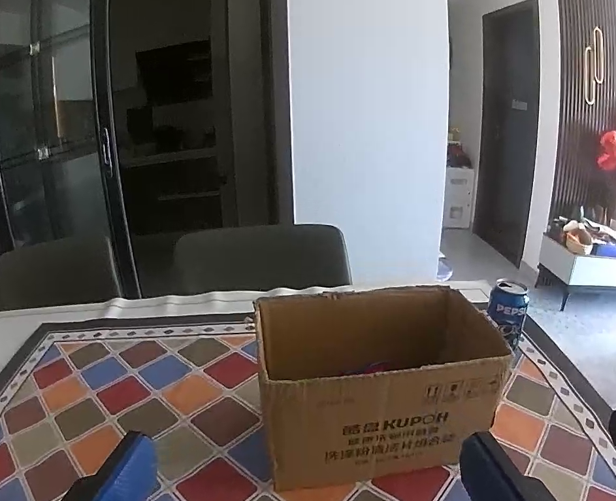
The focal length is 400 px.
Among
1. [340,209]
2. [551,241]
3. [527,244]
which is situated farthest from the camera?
[527,244]

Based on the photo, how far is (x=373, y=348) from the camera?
18.42 inches

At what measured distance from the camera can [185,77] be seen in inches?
126.00

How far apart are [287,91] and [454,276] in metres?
1.840

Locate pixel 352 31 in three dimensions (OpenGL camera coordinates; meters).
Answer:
(0.157, 0.813, -1.314)

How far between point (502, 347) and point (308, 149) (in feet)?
3.997

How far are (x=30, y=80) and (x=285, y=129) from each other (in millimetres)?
1197

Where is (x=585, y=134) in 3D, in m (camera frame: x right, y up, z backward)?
(1.815, 0.865, -2.141)

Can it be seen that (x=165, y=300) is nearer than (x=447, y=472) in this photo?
No

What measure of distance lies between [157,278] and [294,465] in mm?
2509

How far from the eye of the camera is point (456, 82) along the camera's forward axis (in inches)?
145.32

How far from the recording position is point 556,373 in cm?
51.1

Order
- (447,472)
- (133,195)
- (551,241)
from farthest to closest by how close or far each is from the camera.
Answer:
1. (133,195)
2. (551,241)
3. (447,472)

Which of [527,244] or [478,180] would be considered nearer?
[527,244]

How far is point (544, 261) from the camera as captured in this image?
235.9 cm

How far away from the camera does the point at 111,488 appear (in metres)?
0.080

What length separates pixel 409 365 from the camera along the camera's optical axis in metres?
0.485

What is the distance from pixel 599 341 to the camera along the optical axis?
6.012 feet

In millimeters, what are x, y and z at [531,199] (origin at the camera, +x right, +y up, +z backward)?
(1638, 443, -2646)

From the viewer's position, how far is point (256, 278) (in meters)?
0.831

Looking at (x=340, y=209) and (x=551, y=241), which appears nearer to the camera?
(x=340, y=209)

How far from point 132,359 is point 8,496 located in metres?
0.306

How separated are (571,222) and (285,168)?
1.829 metres
